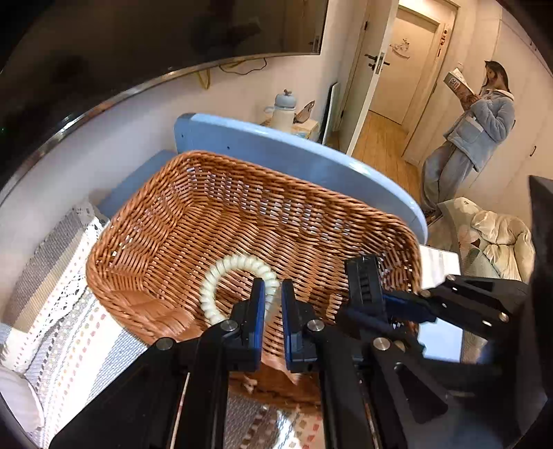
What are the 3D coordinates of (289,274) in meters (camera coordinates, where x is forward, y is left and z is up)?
(0.207, -0.015, -0.044)

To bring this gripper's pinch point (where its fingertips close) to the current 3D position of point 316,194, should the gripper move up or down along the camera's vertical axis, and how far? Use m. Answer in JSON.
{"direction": "up", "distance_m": 0.070}

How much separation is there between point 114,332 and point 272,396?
0.577 feet

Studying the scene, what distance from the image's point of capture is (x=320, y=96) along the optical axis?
1.230 metres

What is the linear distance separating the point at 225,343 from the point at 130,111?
338mm

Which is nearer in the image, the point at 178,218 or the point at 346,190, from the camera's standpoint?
the point at 178,218

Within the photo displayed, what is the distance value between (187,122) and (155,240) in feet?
0.631

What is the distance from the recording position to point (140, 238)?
0.617 ft

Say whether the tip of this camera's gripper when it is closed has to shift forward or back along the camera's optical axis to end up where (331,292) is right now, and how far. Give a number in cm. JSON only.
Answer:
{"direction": "forward", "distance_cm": 7.0}

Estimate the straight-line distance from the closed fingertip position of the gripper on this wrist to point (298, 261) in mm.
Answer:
89

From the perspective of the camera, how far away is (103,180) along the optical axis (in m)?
0.241

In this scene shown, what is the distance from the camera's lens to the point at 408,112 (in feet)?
7.929

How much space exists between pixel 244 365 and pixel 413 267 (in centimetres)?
17.0

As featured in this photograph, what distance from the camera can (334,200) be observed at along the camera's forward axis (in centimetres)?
20.2

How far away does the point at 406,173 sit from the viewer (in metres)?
1.811

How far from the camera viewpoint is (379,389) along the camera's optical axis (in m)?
0.048

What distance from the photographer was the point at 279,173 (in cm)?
21.5

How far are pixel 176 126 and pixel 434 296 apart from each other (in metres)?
0.389

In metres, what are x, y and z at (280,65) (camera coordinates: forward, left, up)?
(0.551, -0.019, 0.551)

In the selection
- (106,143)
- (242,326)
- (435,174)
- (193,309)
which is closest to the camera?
(242,326)

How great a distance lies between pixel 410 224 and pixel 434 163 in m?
1.402

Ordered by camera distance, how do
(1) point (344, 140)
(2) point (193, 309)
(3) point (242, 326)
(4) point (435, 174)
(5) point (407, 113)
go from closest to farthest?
1. (3) point (242, 326)
2. (2) point (193, 309)
3. (4) point (435, 174)
4. (1) point (344, 140)
5. (5) point (407, 113)

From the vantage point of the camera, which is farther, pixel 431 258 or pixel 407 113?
pixel 407 113

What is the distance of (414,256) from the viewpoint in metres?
0.170

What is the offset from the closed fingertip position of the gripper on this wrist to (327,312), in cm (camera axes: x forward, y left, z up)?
(5.8, -5.1, -4.3)

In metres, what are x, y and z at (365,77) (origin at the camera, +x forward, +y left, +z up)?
(1.094, -0.631, 1.062)

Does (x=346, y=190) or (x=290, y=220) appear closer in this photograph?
(x=290, y=220)
